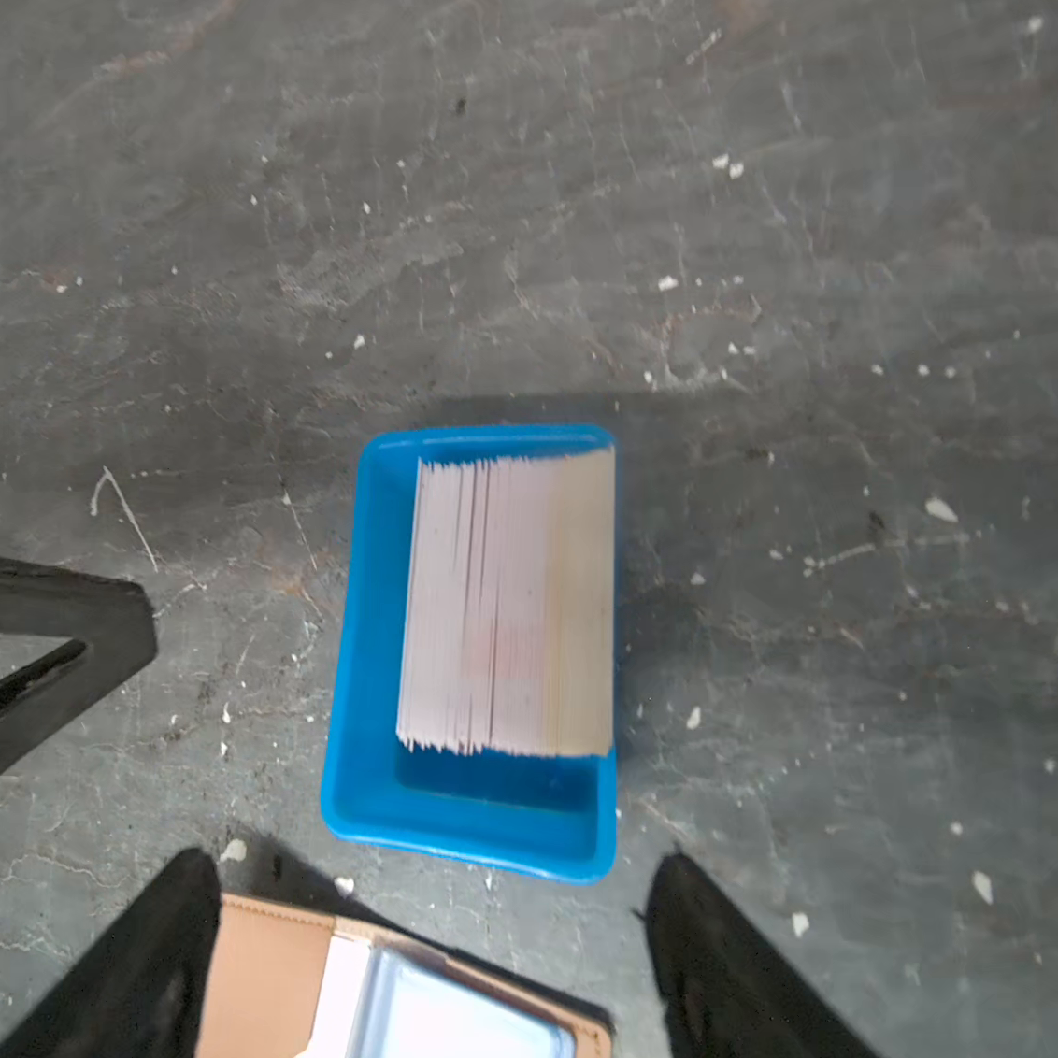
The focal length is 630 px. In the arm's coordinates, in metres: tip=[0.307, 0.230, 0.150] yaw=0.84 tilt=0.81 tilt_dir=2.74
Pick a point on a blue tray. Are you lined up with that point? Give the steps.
Blue tray: pixel (507, 811)
Going straight down, the gripper lands at: (564, 796)
Gap right in the picture ≈ -0.019 m
Gap up in the picture ≈ -0.005 m
Picture right, in the arm's axes = (cos(yaw), sin(yaw)) = (cos(0.84), sin(0.84)) = (0.667, 0.745)
Picture up, in the arm's axes = (-sin(yaw), cos(yaw)) = (-0.745, 0.667)
Move = gap right × picture right + gap up × picture up = -0.019 × (0.667, 0.745) + (-0.005) × (-0.745, 0.667) = (-0.009, -0.017) m
Target = tip + move = (0.307, 0.230) + (-0.009, -0.017) = (0.298, 0.213) m
Length of the move = √((-0.009)² + (-0.017)²) = 0.019 m
Lined up (within 0.02 m)? 0.019 < 0.02, so yes
